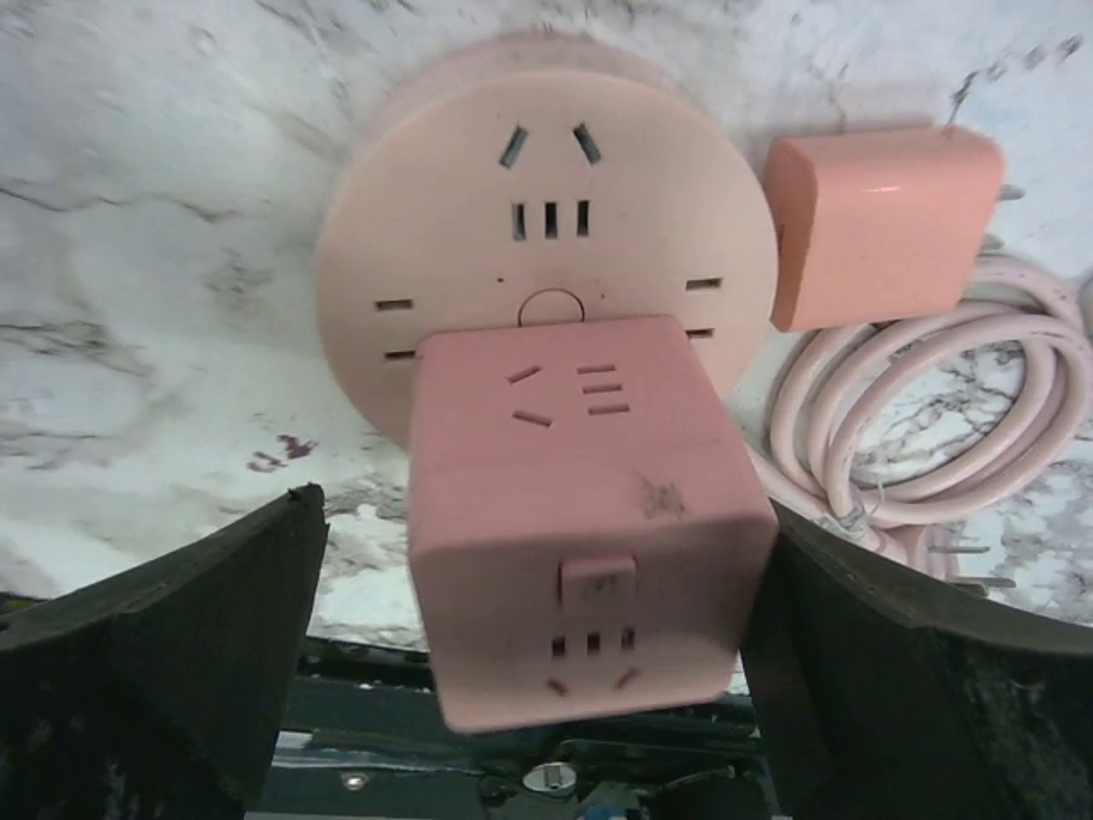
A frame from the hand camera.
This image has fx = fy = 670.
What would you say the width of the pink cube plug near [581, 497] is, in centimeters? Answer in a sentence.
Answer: To grasp the pink cube plug near [581, 497], the gripper must open about 5.7 cm.
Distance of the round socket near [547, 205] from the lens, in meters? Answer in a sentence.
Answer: The camera sees the round socket near [547, 205] at a depth of 0.130 m.
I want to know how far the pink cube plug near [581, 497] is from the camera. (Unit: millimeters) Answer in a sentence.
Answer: From where the picture was taken, the pink cube plug near [581, 497] is about 106 mm away.
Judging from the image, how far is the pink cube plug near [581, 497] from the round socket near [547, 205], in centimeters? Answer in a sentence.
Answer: Measured in 3D, the distance from the pink cube plug near [581, 497] to the round socket near [547, 205] is 5.9 cm.
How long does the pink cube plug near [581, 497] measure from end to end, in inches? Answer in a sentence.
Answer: The longest measurement of the pink cube plug near [581, 497] is around 3.1 in.
